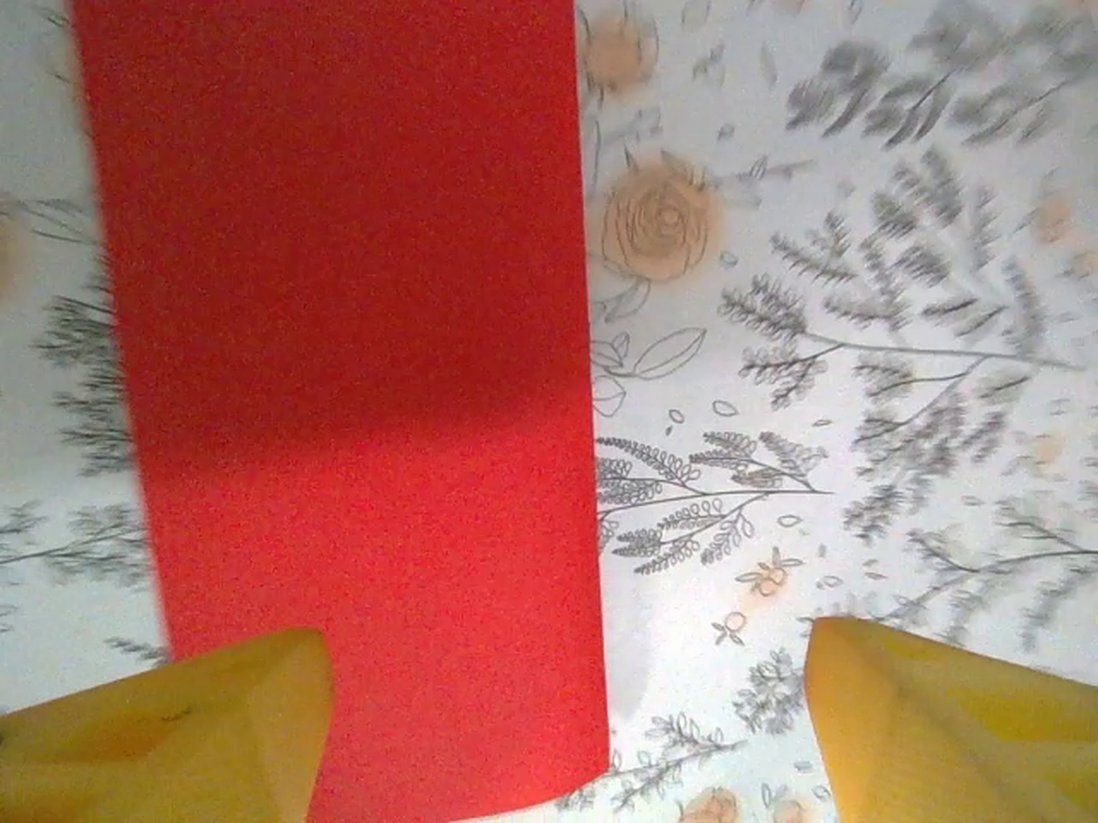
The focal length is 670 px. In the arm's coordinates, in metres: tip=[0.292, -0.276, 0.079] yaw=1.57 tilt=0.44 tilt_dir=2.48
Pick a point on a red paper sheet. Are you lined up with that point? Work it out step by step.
Red paper sheet: pixel (340, 179)
Where the gripper would land: (487, 530)
Gap right in the picture ≈ -0.029 m
Gap up in the picture ≈ 0.078 m
Picture right, in the arm's axes = (cos(yaw), sin(yaw)) = (cos(1.57), sin(1.57)) = (0.001, 1.000)
Picture up, in the arm's axes = (-sin(yaw), cos(yaw)) = (-1.000, 0.001)
Move = gap right * picture right + gap up * picture up = -0.029 * (0.001, 1.000) + 0.078 * (-1.000, 0.001) = (-0.078, -0.029) m
New position = tip + move = (0.292, -0.276) + (-0.078, -0.029) = (0.214, -0.305) m
Length of the move = sqrt((-0.078)^2 + (-0.029)^2) = 0.083 m
Lined up (within 0.02 m)? 0.083 >= 0.02, so no
